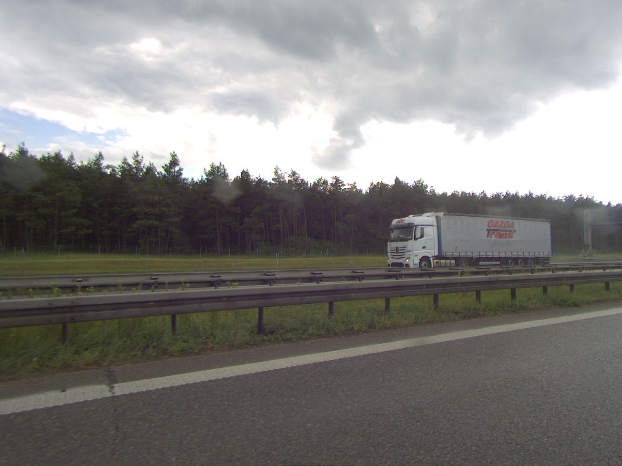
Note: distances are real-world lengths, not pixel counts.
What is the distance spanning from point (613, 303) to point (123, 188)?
51.2 m

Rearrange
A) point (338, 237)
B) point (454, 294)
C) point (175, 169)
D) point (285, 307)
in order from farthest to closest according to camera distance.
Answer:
point (338, 237), point (175, 169), point (454, 294), point (285, 307)

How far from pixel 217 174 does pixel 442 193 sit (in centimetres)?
4499

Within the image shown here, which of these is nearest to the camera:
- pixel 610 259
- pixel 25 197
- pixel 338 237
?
pixel 610 259

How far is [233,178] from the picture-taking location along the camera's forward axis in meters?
58.0

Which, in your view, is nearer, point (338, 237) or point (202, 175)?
point (202, 175)

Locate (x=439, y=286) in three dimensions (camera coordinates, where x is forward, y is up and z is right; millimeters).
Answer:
(7751, -1038, 2615)

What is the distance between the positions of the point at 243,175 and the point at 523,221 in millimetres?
38054

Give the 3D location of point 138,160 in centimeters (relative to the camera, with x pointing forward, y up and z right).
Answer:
(4865, 876, -2177)

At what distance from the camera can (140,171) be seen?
47.0 metres

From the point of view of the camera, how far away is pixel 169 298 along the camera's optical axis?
527 cm

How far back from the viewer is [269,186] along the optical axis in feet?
179

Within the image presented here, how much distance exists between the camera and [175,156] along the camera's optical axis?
54172 millimetres

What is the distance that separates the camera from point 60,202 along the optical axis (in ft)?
141

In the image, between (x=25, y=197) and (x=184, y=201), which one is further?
(x=184, y=201)

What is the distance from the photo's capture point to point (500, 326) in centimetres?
645

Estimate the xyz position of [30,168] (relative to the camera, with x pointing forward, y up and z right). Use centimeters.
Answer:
(4264, 686, -3093)

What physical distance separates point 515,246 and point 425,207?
37084mm

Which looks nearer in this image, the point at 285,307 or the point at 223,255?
the point at 285,307

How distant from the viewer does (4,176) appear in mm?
43086

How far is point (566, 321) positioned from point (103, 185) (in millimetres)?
55207

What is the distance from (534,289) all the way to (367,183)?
5557 centimetres

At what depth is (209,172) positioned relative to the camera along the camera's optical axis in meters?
52.9
